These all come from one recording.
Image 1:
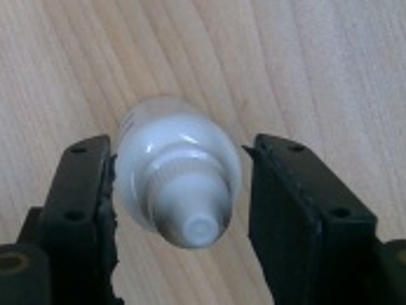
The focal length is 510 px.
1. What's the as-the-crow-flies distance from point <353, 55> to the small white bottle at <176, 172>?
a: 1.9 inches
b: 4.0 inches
b
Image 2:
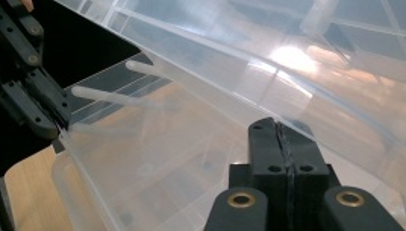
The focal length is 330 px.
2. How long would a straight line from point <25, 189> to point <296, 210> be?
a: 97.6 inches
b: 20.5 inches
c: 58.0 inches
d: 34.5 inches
b
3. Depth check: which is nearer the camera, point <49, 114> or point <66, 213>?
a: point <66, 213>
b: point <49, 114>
b
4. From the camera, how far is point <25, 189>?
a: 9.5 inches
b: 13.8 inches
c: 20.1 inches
c
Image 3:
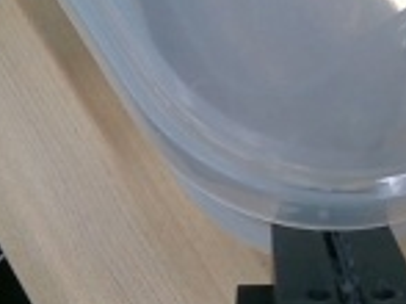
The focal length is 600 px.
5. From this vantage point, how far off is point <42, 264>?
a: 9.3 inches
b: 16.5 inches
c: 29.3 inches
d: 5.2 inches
a
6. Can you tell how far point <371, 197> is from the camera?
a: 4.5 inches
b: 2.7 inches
a
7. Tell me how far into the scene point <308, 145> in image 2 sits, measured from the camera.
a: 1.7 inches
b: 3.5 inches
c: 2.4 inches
b
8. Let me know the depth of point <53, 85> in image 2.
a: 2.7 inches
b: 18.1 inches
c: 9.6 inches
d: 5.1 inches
c
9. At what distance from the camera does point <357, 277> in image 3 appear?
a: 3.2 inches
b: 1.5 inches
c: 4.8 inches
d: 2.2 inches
a
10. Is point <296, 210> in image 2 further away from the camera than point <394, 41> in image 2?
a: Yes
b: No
b
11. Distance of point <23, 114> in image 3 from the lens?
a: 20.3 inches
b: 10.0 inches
b
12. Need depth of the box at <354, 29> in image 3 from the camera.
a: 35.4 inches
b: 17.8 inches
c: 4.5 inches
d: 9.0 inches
d
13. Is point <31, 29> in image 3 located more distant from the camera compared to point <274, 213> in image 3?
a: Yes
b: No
a
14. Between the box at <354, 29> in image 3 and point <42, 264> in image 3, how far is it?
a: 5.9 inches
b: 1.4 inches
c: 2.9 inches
a
